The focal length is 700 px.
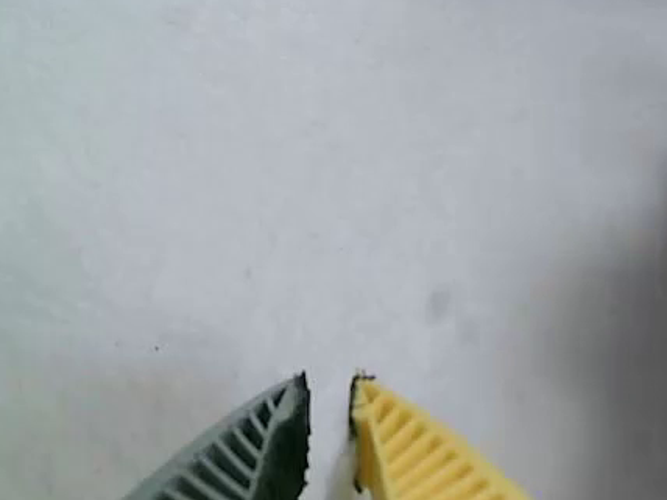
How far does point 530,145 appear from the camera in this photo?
10.39 inches

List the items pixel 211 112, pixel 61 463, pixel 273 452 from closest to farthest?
1. pixel 273 452
2. pixel 61 463
3. pixel 211 112

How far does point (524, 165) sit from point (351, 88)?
7.7cm

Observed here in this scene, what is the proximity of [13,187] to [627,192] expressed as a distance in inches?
8.73

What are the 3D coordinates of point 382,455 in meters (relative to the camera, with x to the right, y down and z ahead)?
(0.008, 0.035, 0.118)

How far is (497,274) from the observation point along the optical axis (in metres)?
0.231

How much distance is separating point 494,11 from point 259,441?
0.251m

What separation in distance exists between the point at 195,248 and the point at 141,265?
0.74 inches

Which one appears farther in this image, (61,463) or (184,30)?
(184,30)

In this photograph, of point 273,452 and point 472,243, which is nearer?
point 273,452

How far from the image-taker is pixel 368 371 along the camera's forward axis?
212 millimetres

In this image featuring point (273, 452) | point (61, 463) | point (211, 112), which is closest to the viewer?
point (273, 452)

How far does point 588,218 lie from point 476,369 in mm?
72

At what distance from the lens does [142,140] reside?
275 mm

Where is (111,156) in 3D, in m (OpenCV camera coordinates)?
(-0.084, -0.035, 0.270)

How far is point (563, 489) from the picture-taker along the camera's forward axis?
0.188 m

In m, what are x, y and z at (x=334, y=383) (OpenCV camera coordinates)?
(0.000, 0.040, 0.210)

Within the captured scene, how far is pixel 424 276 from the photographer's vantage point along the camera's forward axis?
0.232 metres

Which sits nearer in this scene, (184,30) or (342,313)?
(342,313)

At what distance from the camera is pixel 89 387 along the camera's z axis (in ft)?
0.703

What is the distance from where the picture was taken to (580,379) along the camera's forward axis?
0.207 meters

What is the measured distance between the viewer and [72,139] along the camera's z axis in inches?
10.89

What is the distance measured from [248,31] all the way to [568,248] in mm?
166
